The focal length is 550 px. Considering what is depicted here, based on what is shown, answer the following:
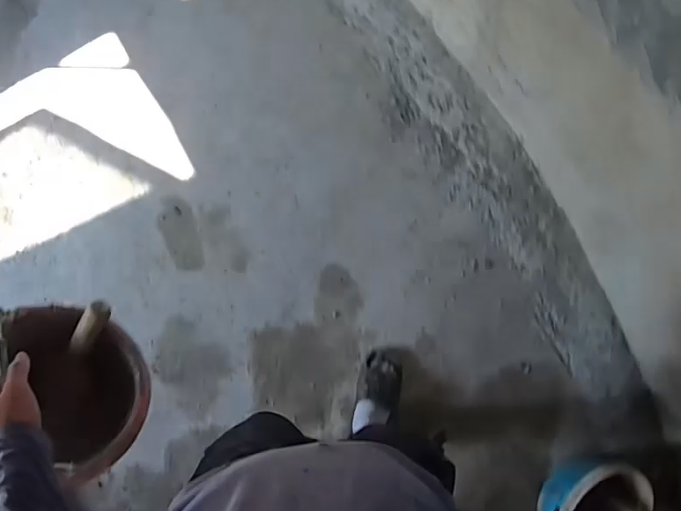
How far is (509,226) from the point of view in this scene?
1.598 metres

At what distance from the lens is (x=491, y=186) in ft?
5.297

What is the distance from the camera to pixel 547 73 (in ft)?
3.963

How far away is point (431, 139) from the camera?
166.4 centimetres

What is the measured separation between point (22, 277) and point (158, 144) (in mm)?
658

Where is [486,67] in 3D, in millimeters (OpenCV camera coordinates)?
(446, -509, 1464)

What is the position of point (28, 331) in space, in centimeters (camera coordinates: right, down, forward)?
(-45.2, 12.4, 70.5)

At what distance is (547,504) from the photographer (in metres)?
1.374

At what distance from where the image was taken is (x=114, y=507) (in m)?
1.490

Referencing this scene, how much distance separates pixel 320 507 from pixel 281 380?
1.199 metres

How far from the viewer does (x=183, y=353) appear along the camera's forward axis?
1.576 meters

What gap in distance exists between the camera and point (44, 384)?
758 mm

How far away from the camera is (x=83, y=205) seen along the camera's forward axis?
5.486ft

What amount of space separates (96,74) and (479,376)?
64.85 inches

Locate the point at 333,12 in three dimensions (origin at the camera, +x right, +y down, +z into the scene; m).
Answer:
(0.013, -0.812, 1.727)
